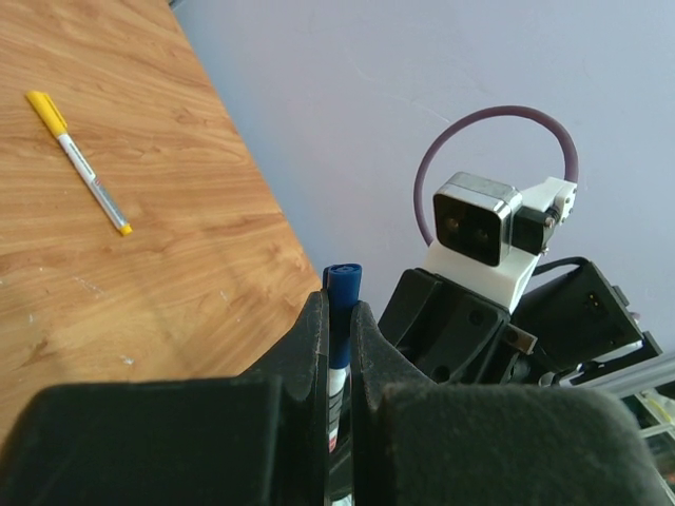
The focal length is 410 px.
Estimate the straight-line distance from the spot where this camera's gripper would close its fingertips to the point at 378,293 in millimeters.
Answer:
643

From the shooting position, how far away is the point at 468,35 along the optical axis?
675 millimetres

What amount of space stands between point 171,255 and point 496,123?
55.2cm

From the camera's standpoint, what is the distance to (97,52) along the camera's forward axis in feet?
1.540

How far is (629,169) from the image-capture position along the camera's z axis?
648mm

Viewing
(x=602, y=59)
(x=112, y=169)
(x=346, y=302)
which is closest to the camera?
(x=346, y=302)

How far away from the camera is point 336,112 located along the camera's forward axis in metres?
0.745

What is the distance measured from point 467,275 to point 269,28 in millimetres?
700

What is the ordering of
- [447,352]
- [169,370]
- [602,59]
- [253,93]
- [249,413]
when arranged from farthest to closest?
[253,93]
[602,59]
[169,370]
[447,352]
[249,413]

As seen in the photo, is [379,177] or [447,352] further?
[379,177]

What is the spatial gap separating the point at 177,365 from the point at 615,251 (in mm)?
679

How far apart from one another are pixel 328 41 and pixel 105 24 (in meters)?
0.359

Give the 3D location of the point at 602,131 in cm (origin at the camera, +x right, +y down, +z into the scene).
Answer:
(41.3, -20.0, 64.9)

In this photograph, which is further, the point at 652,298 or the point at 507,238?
the point at 652,298

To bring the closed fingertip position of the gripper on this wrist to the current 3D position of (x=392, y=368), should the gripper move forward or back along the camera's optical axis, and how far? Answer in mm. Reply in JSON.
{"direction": "back", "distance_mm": 64}

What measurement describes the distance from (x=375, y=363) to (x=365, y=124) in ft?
2.297

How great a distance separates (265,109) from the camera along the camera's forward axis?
2.534 ft

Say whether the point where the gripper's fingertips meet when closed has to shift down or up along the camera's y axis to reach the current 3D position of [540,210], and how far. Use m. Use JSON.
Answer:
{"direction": "up", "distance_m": 0.042}

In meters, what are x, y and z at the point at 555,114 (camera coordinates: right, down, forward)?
(0.343, -0.231, 0.663)

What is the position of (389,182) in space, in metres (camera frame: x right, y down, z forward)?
(0.083, -0.134, 0.746)

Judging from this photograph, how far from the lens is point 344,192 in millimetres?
767

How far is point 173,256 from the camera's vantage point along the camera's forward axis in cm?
42.3

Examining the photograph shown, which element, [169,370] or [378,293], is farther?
[378,293]

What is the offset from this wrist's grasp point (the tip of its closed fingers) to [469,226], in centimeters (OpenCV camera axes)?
(6.8, -3.5, 7.0)

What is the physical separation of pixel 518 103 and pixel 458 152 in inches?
4.77

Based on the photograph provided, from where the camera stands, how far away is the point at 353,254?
0.784 m

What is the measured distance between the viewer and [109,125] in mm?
428
